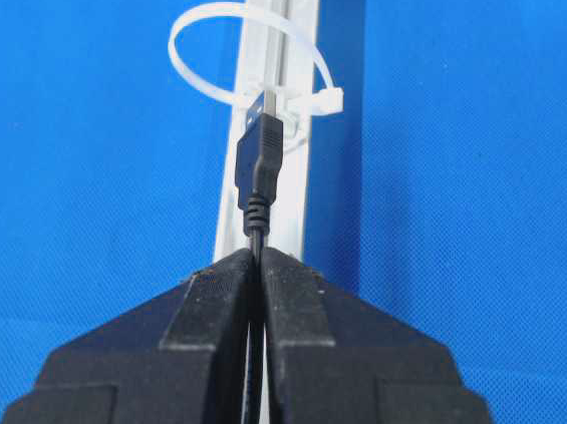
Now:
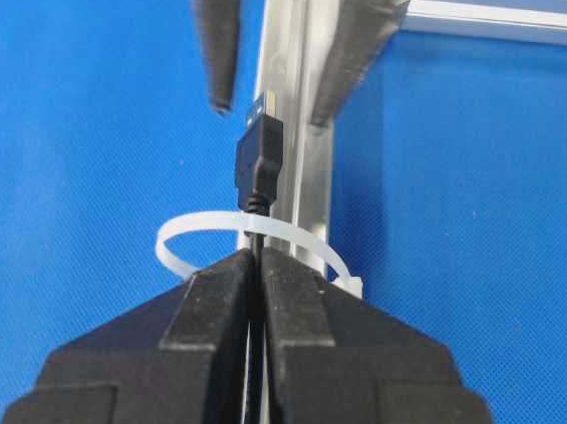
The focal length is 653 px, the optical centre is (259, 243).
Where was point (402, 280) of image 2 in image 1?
[381, 119]
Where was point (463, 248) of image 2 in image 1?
[434, 94]
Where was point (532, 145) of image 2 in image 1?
[497, 12]
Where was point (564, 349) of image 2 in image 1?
[520, 172]
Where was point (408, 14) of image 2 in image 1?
out of view
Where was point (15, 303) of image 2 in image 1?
[47, 136]
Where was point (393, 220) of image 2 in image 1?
[374, 71]
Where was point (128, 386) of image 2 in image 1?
on the gripper
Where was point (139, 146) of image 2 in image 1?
[151, 13]
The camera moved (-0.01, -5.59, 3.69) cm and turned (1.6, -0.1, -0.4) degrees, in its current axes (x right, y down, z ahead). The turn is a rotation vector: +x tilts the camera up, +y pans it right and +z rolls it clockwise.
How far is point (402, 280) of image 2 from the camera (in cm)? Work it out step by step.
Match in image 1: (381, 119)
Lens distortion: small
Without the rotation = (381, 119) rotated by (-1.6, 0.1, 0.4) degrees = (382, 139)
Disparity in y = 139 - 280 = -141 px
Pixels from centre = 139 - 243 = -104 px
Depth = (focal length * move down - pixels from centre * move ahead) / disparity = (653 * (-5.59) - (-104) * 3.69) / (-141) = (-3650.27 - (-383.76)) / (-141) = -3266.51 / (-141) = 23.2 cm
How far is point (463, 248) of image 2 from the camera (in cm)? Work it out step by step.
Match in image 1: (434, 94)
Lens distortion: small
Without the rotation = (434, 94) rotated by (-1.6, 0.1, 0.4) degrees = (435, 114)
Disparity in y = 114 - 248 = -134 px
Pixels from centre = 114 - 243 = -129 px
Depth = (focal length * move down - pixels from centre * move ahead) / disparity = (653 * (-5.59) - (-129) * 3.69) / (-134) = (-3650.27 - (-476.01)) / (-134) = -3174.26 / (-134) = 23.7 cm
